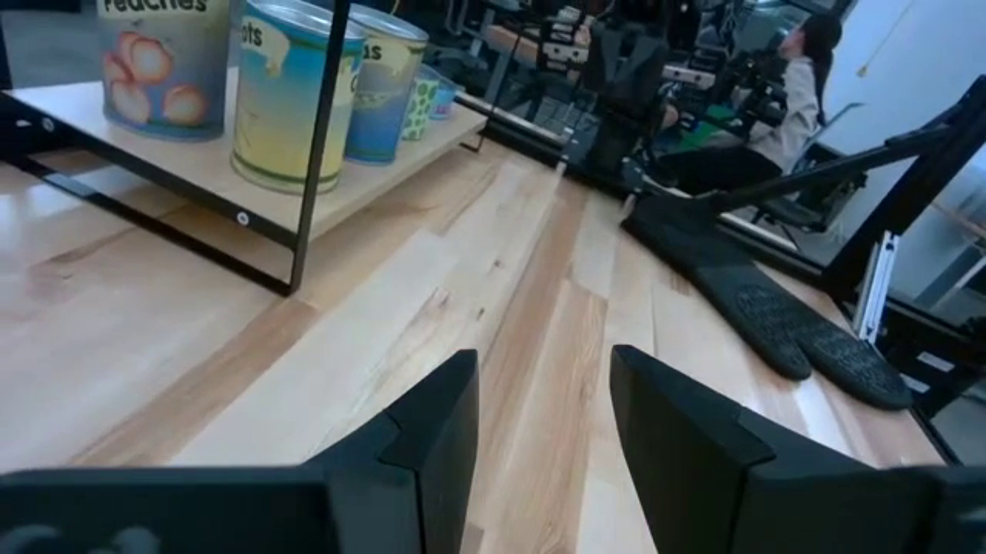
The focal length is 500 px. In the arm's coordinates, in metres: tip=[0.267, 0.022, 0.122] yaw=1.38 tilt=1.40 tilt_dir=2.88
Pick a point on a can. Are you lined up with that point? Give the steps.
Can: pixel (162, 36)
Where the gripper would land if lowered vertically: below the image
Offset right in the image: about -0.204 m
Offset up in the image: about 0.225 m
Image right, in the arm's axes = (cos(yaw), sin(yaw)) = (cos(1.38), sin(1.38)) = (0.190, 0.982)
Image up, in the arm's axes = (-sin(yaw), cos(yaw)) = (-0.982, 0.190)
Move = offset right * image right + offset up * image up = -0.204 * (0.190, 0.982) + 0.225 * (-0.982, 0.190) = (-0.260, -0.158) m
New position = tip + move = (0.267, 0.022) + (-0.260, -0.158) = (0.007, -0.136) m
Length of the move = sqrt((-0.260)^2 + (-0.158)^2) = 0.304 m
Lined up (within 0.02 m)? 0.304 >= 0.02, so no
